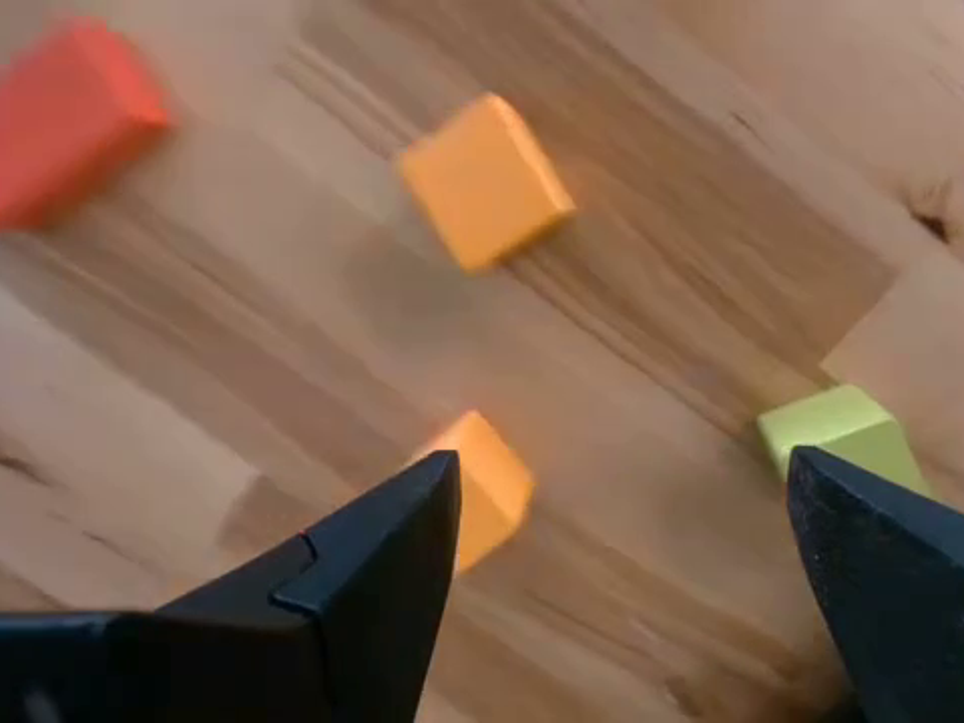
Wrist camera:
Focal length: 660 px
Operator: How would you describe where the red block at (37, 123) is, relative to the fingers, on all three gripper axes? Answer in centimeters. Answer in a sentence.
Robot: I can touch the red block at (37, 123) with my fingertips by moving 15 centimetres left, 6 centimetres up and 9 centimetres forward.
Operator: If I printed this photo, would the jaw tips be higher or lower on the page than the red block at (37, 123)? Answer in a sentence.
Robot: The jaw tips are lower in the photo.
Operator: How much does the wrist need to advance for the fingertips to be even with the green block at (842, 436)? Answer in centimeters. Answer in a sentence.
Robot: The forward distance from the fingertips along the tool axis to the green block at (842, 436) is 4 centimetres.
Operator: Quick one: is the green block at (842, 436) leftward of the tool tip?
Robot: No
